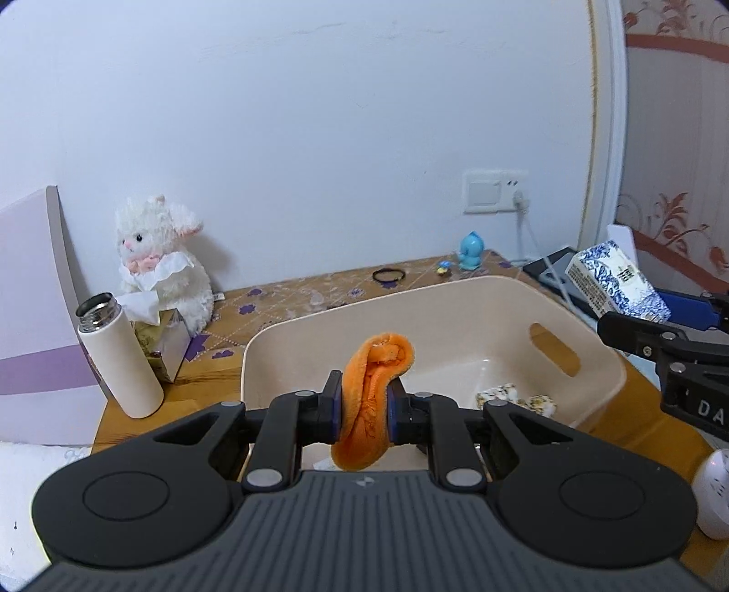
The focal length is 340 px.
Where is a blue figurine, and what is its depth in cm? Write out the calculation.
Location: (472, 245)
Edge pixels: (467, 270), (475, 232)
Apparent size = √((475 − 467)² + (270 − 232)²) = 39 px
Physical size ≈ 7.6 cm
Distance = focal length × physical size / apparent size = 340 × 7.6 / 39 = 66.3 cm
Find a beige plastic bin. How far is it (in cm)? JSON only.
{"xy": [467, 329], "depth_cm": 39.1}
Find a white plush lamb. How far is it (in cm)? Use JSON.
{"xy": [153, 229], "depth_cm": 42.5}
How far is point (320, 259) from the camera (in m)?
0.644
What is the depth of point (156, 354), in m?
0.378
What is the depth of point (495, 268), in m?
0.647
